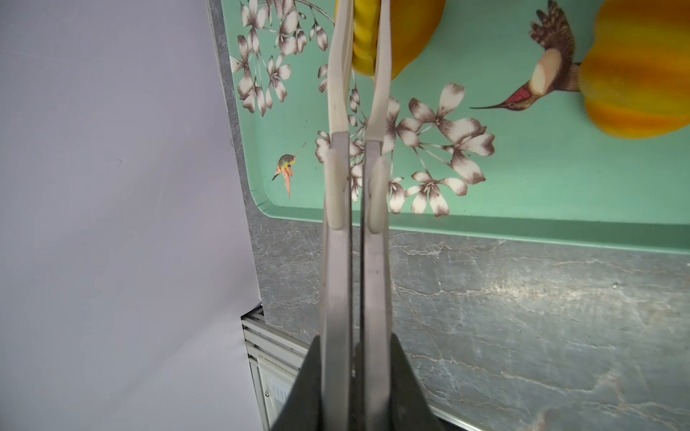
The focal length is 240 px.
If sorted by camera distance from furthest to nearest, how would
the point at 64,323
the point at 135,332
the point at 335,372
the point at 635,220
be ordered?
the point at 135,332 > the point at 64,323 > the point at 635,220 > the point at 335,372

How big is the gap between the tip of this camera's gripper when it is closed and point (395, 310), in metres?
0.184

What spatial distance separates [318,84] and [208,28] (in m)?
0.313

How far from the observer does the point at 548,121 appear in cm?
16.0

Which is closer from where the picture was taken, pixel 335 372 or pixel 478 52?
pixel 335 372

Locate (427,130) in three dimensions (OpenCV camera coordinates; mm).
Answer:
(66, -65, 205)

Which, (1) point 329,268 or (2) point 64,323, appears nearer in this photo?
(1) point 329,268

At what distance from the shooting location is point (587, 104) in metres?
0.139

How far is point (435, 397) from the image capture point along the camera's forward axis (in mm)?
274

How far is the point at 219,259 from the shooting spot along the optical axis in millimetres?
445

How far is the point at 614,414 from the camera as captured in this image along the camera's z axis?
17.2 centimetres

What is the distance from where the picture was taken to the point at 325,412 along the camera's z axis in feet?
0.207

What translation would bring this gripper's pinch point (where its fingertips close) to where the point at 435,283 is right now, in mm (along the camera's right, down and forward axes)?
(83, 13, 139)

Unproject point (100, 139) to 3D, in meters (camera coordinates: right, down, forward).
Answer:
(-0.331, -0.090, 0.321)

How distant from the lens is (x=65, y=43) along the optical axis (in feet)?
0.963

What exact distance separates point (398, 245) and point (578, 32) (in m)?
0.189

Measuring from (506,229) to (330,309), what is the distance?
164mm

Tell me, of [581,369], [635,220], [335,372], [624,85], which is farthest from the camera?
[581,369]

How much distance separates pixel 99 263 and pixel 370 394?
0.430 m

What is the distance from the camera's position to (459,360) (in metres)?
0.233

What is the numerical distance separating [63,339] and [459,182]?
493mm

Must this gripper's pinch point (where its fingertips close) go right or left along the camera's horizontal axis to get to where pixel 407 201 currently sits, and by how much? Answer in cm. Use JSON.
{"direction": "right", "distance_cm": 5.6}

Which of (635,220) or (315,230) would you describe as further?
(315,230)

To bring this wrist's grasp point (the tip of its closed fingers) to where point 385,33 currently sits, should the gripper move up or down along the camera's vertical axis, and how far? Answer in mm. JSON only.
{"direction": "up", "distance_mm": 119}

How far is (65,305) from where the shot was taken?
0.999 feet

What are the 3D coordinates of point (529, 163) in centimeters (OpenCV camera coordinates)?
(12.7, -3.2, 17.0)

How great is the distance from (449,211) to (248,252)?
1.327 ft
